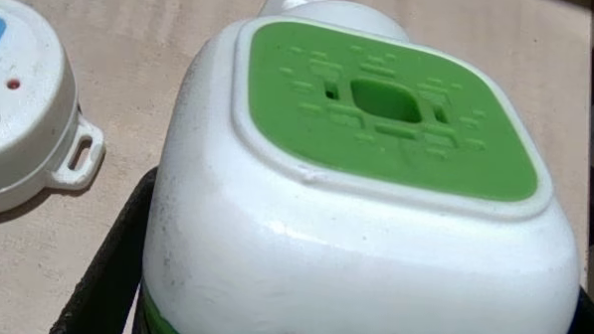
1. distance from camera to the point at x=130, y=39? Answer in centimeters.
23.3 cm
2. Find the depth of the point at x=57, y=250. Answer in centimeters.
17.9 cm
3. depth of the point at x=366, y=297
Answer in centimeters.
6.8 cm
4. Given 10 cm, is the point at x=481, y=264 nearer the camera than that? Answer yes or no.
Yes
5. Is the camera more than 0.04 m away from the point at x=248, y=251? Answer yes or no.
Yes
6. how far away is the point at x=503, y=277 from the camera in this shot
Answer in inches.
2.8 in
